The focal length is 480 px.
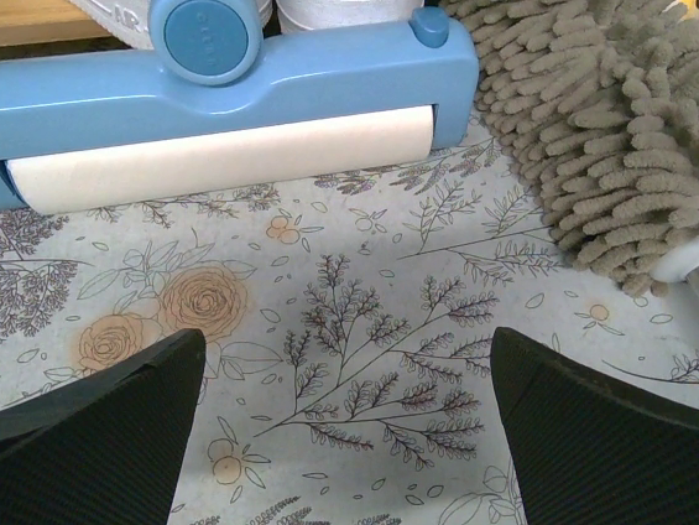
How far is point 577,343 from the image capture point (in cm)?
20.9

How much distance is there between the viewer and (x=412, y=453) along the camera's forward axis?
186mm

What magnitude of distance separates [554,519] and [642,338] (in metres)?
0.141

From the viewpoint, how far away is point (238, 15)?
172mm

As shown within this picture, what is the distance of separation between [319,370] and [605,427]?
13.4 centimetres

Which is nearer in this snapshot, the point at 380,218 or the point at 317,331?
the point at 317,331

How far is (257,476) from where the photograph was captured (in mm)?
183

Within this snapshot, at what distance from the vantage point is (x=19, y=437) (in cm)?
6.7

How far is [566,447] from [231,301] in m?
0.156

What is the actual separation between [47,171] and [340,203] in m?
0.132

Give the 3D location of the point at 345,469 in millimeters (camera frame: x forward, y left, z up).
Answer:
(183, 1, -80)

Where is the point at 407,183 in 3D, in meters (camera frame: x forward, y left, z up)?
(0.251, -0.030, 0.040)

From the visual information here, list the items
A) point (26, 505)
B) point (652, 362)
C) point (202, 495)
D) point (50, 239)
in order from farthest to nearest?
point (50, 239) → point (652, 362) → point (202, 495) → point (26, 505)

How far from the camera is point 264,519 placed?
0.176 meters

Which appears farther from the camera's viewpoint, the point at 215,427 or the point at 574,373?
the point at 215,427

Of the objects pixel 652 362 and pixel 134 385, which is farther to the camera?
pixel 652 362

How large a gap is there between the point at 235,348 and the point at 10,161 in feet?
0.406

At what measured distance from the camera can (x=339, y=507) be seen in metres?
0.176

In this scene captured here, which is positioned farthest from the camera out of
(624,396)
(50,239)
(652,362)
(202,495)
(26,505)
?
(50,239)

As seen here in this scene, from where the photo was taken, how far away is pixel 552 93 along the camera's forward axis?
0.226 meters

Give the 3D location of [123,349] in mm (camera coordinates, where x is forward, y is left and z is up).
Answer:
(204, 97, -38)

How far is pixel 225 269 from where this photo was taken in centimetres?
22.4

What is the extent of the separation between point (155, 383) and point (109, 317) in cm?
11.8
